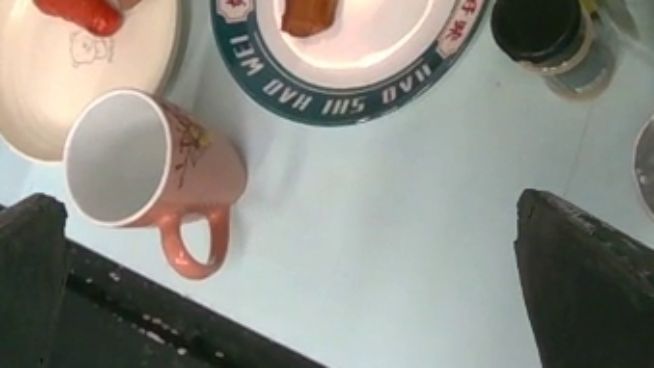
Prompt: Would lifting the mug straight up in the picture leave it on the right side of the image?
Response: no

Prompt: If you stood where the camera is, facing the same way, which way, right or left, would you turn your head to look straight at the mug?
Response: left

